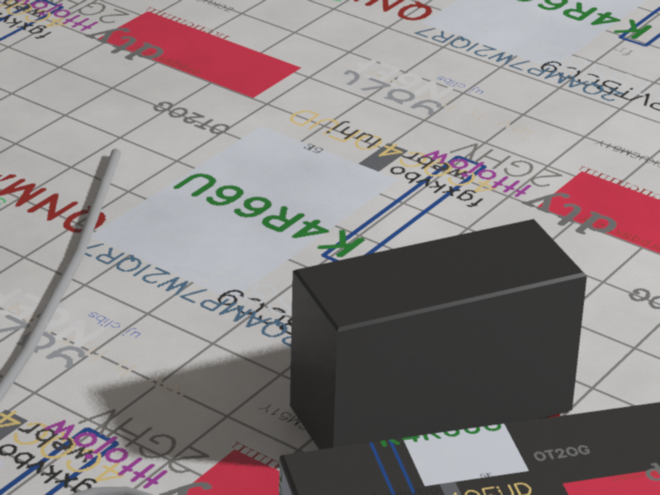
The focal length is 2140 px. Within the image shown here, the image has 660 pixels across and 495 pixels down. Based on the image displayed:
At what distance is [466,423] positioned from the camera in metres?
0.788

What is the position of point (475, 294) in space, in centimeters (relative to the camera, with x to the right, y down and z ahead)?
(5.2, 1.7, 75.9)

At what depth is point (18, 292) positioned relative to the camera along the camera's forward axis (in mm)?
864

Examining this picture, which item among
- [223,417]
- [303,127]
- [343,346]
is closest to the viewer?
[343,346]

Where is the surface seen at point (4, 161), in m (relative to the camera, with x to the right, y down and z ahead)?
(-0.145, -0.038, 0.950)

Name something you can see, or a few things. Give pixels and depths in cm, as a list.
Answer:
- block [436,337]: 75.9 cm

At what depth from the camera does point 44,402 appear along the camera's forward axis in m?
0.804

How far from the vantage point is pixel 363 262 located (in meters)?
0.774

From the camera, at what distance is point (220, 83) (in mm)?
1015

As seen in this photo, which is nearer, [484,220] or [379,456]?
[379,456]

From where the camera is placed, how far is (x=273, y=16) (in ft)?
3.531

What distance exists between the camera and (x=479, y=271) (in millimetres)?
772

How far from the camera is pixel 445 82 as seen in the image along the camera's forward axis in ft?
3.355

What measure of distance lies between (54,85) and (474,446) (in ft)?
1.774

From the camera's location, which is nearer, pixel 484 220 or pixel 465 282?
pixel 465 282

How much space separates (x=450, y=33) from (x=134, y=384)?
0.326 meters

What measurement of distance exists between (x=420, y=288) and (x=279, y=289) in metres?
0.122

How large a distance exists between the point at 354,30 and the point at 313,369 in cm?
33.1
